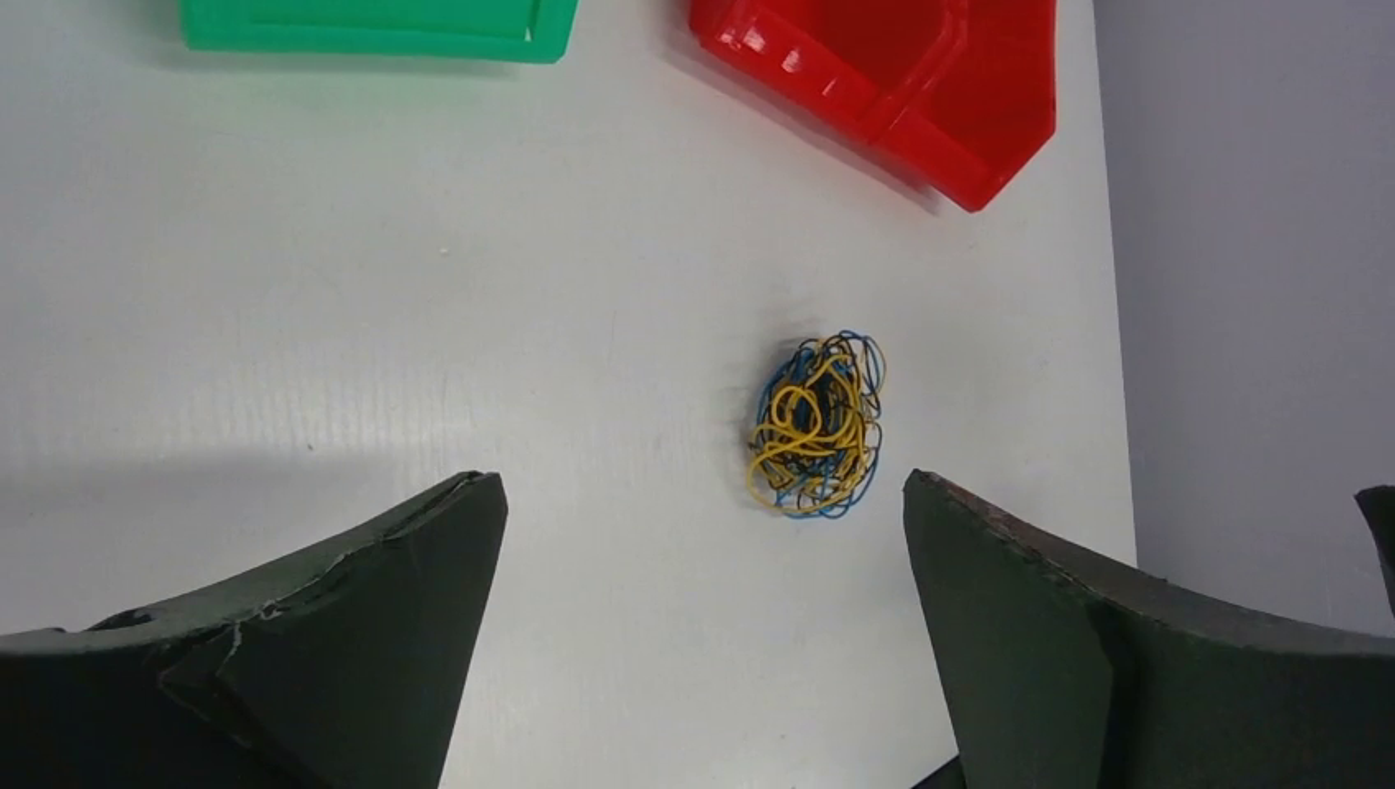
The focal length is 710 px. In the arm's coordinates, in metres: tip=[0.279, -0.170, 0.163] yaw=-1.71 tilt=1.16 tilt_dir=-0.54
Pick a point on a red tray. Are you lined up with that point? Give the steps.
Red tray: at (922, 73)
Going straight down, the gripper lands at: (429, 488)
Error right in the picture: about 0.212 m
Error up in the picture: about 0.215 m
Picture right, in the arm's axes = (cos(yaw), sin(yaw)) = (cos(-1.71), sin(-1.71)) = (-0.139, -0.990)
Picture up, in the arm's axes = (-sin(yaw), cos(yaw)) = (0.990, -0.139)
Move = error right * picture right + error up * picture up = 0.212 * (-0.139, -0.990) + 0.215 * (0.990, -0.139) = (0.183, -0.240) m
Goal = tip + move = (0.279, -0.170) + (0.183, -0.240) = (0.462, -0.410) m
Length of the move = sqrt(0.183^2 + (-0.240)^2) = 0.302 m
Lined up (within 0.02 m)? 0.302 >= 0.02, so no
